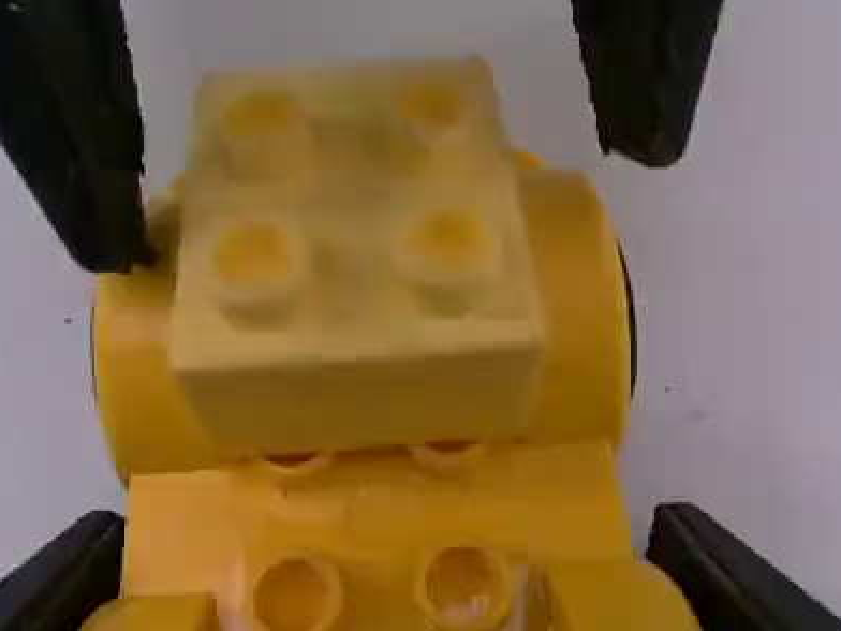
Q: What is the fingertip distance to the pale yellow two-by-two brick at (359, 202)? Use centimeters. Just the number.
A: 4
